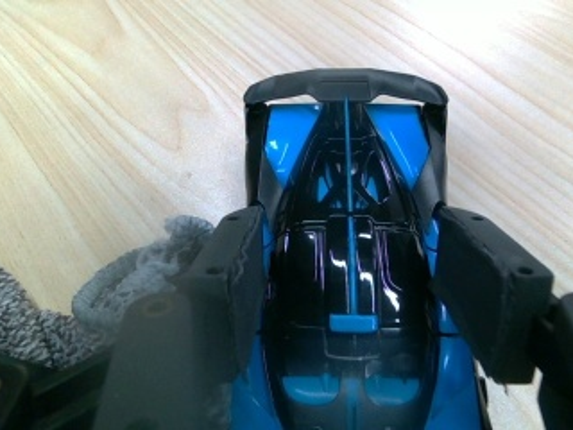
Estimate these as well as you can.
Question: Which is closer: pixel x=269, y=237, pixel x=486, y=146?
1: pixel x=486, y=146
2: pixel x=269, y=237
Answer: 2: pixel x=269, y=237

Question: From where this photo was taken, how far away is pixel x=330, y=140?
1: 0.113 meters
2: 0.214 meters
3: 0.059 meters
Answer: 1: 0.113 meters

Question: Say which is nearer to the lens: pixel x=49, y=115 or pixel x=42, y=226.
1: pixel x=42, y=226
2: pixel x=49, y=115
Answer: 1: pixel x=42, y=226

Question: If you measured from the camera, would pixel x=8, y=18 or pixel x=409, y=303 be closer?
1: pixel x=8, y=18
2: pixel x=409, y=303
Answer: 2: pixel x=409, y=303

